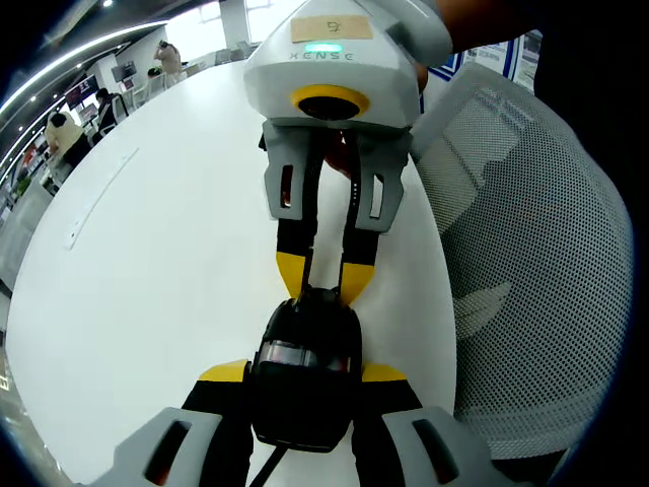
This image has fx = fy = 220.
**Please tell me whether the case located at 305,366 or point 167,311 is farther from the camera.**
point 167,311

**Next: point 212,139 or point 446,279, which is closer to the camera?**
point 446,279

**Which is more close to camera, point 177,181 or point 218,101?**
point 177,181

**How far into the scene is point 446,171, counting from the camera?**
23.8 cm

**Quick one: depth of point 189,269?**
18.8 cm

